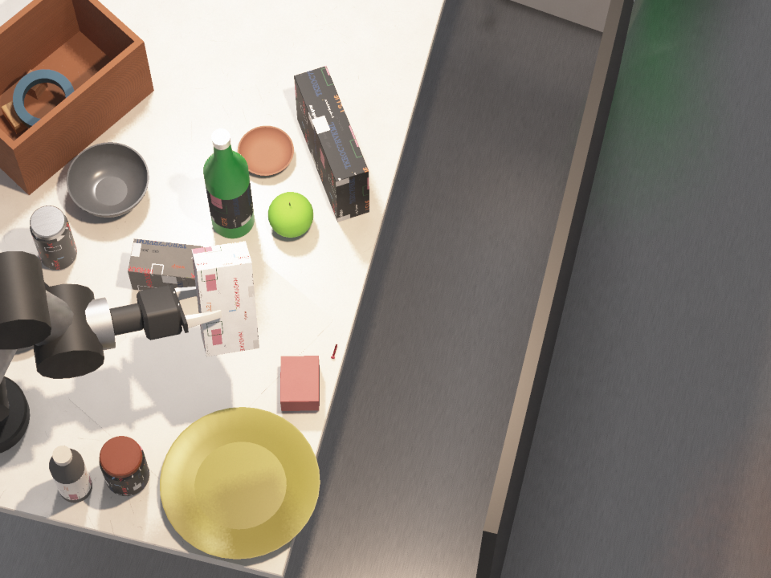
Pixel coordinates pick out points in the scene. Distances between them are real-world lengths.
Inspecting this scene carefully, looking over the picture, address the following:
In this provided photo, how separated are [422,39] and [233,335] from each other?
0.809 meters

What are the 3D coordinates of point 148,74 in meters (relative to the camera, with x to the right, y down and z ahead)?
(-0.421, -0.383, 3.598)

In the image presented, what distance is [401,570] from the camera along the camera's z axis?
4.255 m

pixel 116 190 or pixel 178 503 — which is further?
pixel 116 190

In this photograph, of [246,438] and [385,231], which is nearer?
[246,438]

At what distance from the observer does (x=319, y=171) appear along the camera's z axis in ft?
11.704

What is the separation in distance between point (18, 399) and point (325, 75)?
2.499ft

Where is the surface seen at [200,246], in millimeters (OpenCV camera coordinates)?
(-316, -73, 3444)

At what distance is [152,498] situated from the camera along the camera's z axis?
3337mm

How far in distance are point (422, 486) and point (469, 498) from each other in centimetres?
10.3

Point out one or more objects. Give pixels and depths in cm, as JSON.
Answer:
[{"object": "plate", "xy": [239, 482], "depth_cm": 334.4}, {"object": "bowl", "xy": [266, 150], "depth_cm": 360.2}]

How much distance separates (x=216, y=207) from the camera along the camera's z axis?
3.436 m

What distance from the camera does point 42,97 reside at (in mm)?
3647

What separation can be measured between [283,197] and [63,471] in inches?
24.53

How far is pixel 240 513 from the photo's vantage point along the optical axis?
10.899 ft

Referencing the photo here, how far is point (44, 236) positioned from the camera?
133.48 inches

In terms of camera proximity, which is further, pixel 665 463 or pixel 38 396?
pixel 665 463

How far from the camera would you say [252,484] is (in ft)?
10.967
